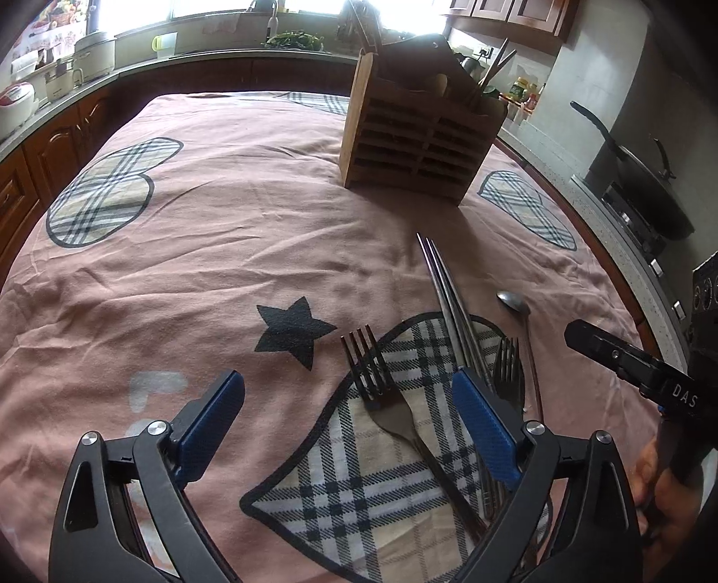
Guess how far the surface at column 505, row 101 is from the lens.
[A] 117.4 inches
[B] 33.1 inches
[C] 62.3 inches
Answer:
B
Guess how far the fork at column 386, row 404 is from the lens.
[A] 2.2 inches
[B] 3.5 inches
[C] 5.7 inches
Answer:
C
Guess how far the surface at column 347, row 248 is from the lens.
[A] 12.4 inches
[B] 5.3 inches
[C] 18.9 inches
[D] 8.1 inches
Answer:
D
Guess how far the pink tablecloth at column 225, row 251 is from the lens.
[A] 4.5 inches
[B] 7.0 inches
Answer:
B
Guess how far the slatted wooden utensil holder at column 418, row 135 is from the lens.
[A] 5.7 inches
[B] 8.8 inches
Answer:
B
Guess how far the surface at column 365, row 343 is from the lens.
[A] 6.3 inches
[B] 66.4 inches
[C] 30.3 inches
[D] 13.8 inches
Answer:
A
